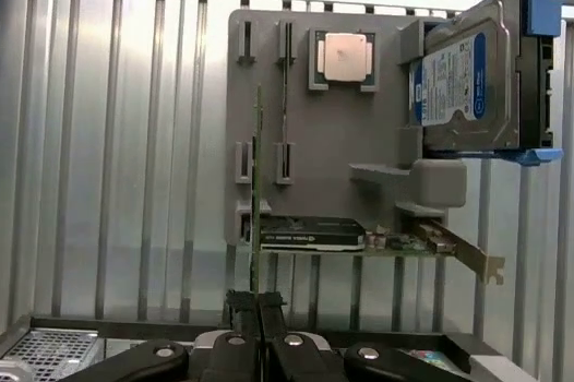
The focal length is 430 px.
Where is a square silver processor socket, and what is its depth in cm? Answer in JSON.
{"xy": [345, 60], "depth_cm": 38.5}
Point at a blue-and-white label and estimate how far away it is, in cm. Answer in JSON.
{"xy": [449, 80], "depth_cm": 32.6}
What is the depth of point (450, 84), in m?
0.324
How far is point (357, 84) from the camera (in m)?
0.397
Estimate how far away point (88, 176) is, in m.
0.396
